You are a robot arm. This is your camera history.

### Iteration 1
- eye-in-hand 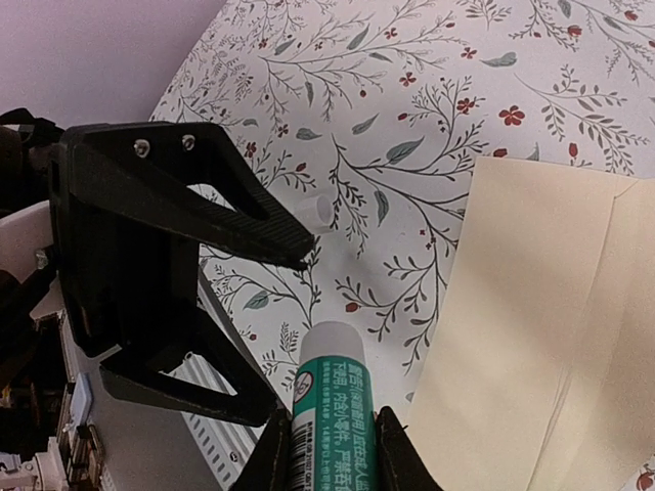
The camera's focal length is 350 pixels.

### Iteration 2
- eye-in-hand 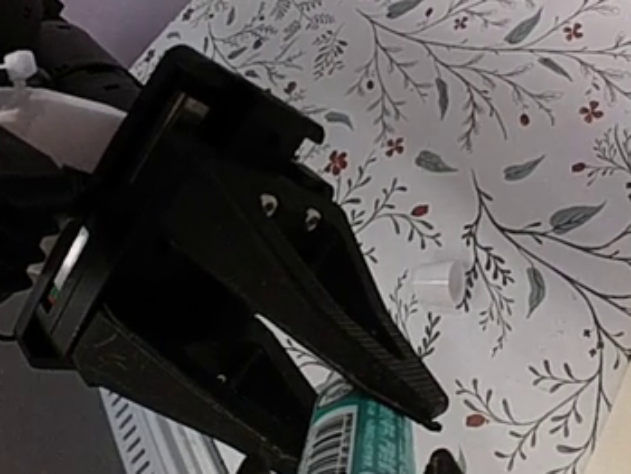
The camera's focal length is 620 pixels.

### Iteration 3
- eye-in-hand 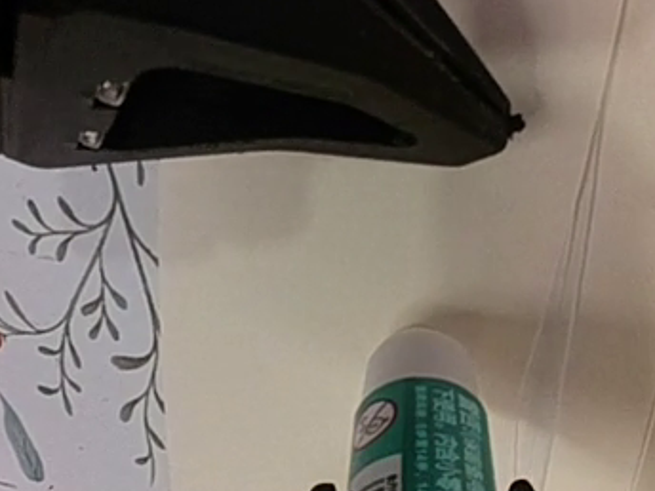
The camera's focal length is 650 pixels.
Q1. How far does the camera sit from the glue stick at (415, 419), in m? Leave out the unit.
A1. 0.10

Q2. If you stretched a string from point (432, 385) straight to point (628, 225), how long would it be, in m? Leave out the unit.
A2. 0.05

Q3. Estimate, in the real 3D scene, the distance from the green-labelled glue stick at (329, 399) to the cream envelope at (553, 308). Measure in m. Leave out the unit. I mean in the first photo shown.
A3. 0.15

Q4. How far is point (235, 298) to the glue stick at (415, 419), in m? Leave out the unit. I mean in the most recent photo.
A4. 0.06

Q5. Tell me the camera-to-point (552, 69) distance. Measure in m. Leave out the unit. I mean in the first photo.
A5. 0.19

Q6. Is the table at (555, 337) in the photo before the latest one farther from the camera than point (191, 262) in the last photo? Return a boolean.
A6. true

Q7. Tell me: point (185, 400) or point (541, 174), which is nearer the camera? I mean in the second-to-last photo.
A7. point (185, 400)

